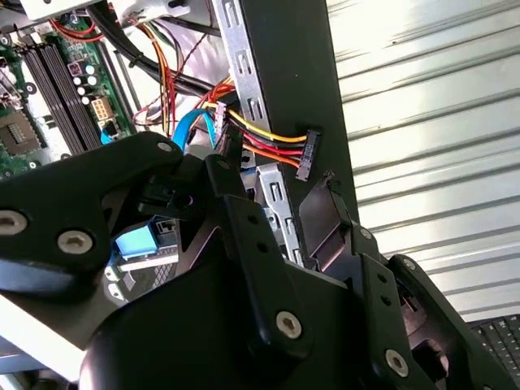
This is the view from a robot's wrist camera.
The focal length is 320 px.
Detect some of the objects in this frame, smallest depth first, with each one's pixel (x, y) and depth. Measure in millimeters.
1. green motherboard: [81, 97], 315 mm
2. black keyboard: [500, 336], 444 mm

